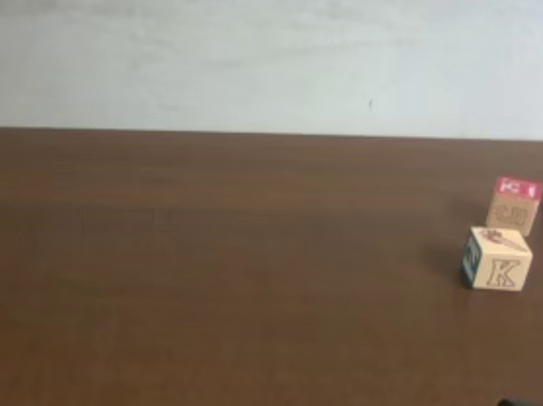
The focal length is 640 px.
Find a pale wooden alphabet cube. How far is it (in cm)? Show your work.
Location: (497, 262)
Edges: (493, 290), (500, 231)
Span in pixels = sqrt((500 - 493)^2 + (290 - 231)^2) = 59 px
Real span ≈ 3.8 cm
Distance from the camera = focal length * real span / span in pixels = 640 * 3.8 / 59 = 41.2 cm
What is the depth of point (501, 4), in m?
0.553
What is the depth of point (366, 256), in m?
0.444
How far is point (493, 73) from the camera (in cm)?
58.6
